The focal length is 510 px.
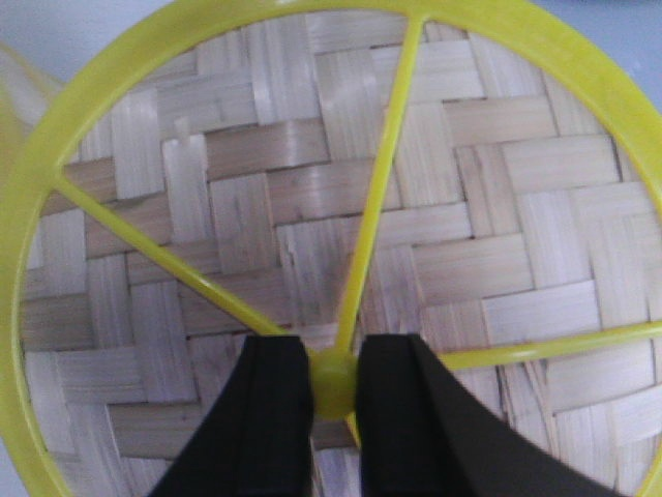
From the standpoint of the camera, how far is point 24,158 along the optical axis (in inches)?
5.75

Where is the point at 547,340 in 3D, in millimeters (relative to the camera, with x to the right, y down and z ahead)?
(57, 27, 132)

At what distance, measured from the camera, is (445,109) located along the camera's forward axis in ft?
0.468

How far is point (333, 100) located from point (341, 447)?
9.1 centimetres

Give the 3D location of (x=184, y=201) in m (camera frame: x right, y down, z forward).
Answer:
(-0.038, -0.009, 0.137)

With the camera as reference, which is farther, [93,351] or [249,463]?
[93,351]

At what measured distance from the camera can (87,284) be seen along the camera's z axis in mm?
138

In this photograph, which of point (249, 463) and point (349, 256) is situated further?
point (349, 256)

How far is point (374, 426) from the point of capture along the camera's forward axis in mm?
87

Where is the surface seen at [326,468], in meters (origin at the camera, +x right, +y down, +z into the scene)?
(0.000, 0.058, 0.128)

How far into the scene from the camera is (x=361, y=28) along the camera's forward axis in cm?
14.5

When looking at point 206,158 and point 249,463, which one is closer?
point 249,463

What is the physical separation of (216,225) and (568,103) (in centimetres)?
10.7

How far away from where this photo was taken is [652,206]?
0.485 feet

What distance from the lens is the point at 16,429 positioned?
14.0cm

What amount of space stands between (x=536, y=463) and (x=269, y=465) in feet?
0.124

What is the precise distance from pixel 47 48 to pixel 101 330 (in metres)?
0.274

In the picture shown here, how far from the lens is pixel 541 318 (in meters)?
0.133

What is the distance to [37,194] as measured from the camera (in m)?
0.145

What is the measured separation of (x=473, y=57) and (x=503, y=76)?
0.010 meters

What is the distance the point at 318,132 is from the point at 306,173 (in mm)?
12
